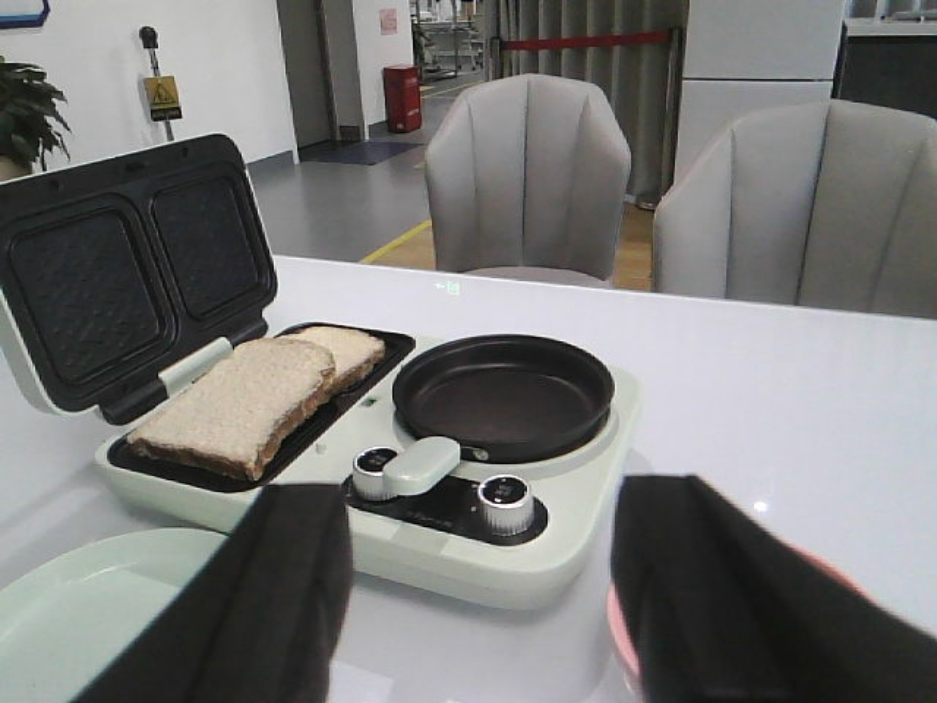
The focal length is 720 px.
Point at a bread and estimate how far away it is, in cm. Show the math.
Position in the image: (226, 425)
Opposite edges: (184, 464), (324, 350)
Apparent size = √((324 − 184)² + (464 − 350)²) = 181 px
Actual size ≈ 13.1 cm
Depth = focal length × actual size ÷ apparent size = 720 × 13.1 ÷ 181 = 52.1 cm
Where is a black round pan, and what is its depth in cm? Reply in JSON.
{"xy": [519, 399], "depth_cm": 55.8}
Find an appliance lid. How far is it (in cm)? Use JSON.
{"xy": [138, 262], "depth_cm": 56.7}
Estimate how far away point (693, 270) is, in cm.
124.3
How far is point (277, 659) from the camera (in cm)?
7.4
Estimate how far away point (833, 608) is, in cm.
7.5
